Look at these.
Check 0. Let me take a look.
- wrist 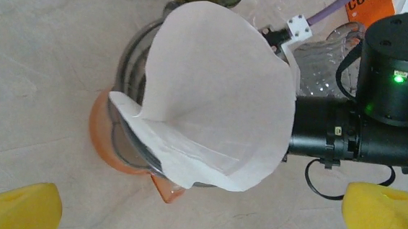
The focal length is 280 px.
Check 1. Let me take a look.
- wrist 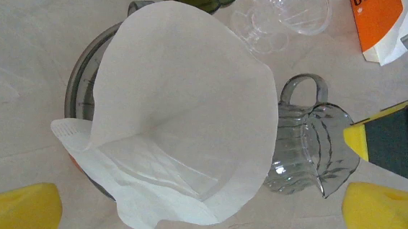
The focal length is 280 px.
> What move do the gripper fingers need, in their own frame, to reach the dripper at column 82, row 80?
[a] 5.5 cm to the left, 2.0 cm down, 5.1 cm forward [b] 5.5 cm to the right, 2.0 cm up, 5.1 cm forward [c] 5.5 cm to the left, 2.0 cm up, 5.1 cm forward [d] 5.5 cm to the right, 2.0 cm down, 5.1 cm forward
c
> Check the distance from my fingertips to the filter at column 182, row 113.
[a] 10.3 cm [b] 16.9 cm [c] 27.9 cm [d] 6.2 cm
a
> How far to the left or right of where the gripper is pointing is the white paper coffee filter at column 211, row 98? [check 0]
0.6 cm to the right.
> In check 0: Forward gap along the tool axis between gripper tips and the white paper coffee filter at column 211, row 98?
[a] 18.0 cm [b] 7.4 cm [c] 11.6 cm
b
